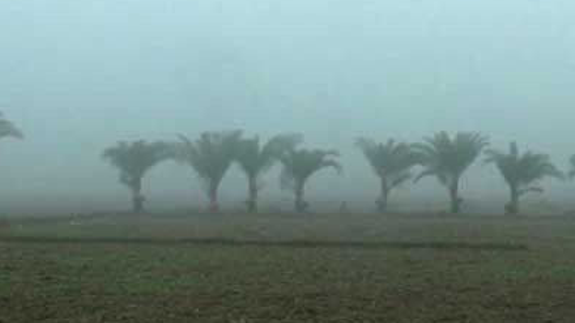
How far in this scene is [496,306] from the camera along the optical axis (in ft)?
41.8

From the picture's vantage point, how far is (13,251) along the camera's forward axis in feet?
58.4

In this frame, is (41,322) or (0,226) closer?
(41,322)

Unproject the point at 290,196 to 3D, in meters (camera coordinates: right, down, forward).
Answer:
(0.15, 1.61, 40.68)

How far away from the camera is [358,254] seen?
703 inches

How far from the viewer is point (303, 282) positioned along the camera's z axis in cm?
1442

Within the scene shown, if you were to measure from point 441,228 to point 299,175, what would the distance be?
12.4 m

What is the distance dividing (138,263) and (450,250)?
6587 millimetres

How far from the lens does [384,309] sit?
12.7m

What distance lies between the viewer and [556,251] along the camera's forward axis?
59.0ft

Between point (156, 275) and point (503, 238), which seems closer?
point (156, 275)

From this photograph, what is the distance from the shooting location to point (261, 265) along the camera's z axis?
16341 mm

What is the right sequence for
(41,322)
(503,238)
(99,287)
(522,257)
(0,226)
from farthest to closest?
(0,226) > (503,238) > (522,257) > (99,287) > (41,322)

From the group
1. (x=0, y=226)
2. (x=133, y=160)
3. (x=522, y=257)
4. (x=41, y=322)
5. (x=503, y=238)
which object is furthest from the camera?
(x=133, y=160)

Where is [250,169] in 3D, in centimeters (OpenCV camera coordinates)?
(-150, 34, 3635)

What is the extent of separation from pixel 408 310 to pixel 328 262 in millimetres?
4265

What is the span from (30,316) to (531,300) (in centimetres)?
725

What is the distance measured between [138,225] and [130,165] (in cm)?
1141

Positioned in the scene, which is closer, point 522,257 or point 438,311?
point 438,311

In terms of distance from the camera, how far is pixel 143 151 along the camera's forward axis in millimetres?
36364

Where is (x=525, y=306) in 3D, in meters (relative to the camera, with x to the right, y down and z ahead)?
(3.53, 2.15, 12.70)

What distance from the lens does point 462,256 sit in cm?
1753

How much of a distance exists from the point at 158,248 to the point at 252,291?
18.0 feet
